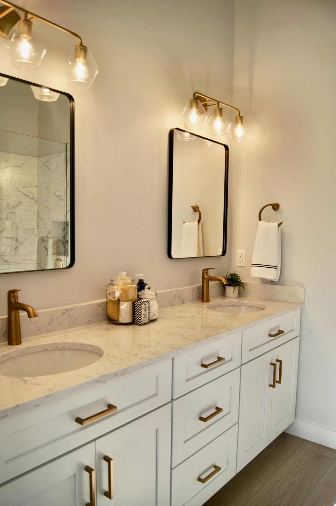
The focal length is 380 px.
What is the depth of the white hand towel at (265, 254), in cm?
256.3
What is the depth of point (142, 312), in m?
1.835
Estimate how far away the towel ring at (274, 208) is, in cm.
255.9
